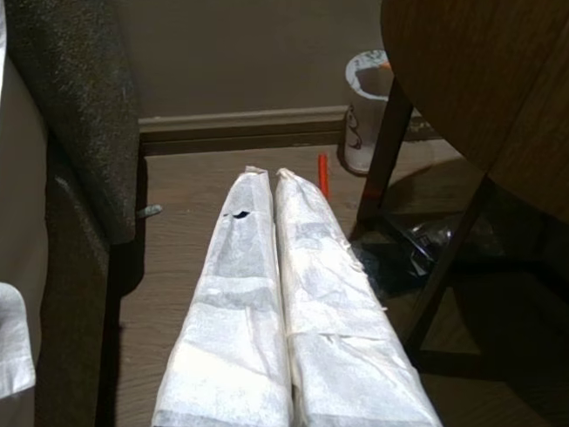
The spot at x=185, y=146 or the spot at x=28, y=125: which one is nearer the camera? The spot at x=28, y=125
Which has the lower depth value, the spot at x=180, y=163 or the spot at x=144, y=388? The spot at x=144, y=388
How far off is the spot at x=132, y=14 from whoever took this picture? Approx. 74.9 cm
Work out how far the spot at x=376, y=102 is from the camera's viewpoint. Approx. 82.2 cm
